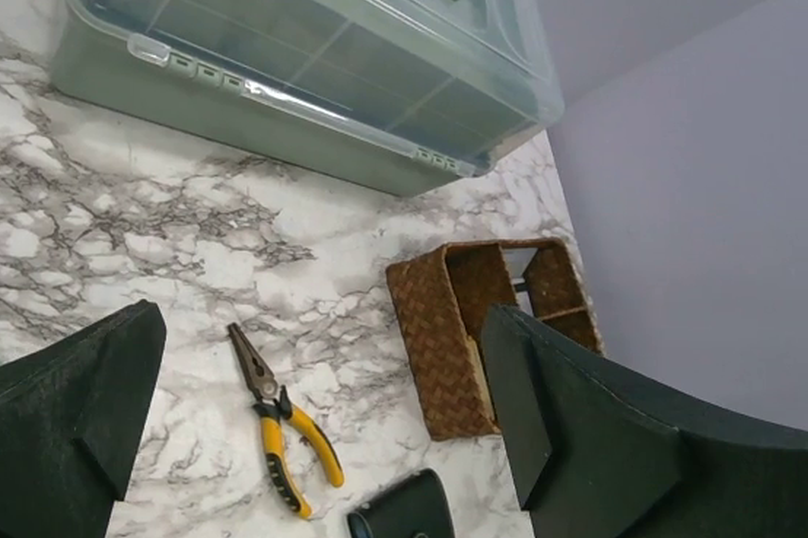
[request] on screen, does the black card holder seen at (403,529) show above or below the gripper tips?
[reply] The black card holder seen at (403,529) appears below the gripper tips in the picture.
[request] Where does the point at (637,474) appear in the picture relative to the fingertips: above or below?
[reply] The point at (637,474) appears below the fingertips in the picture.
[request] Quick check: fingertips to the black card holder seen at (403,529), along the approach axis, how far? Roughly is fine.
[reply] Around 5 centimeters to go.
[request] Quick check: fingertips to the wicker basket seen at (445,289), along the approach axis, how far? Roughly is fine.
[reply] Around 24 centimeters to go.
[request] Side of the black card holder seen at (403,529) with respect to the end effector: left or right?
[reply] Going by the photo, right.
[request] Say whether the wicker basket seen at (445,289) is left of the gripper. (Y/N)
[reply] N
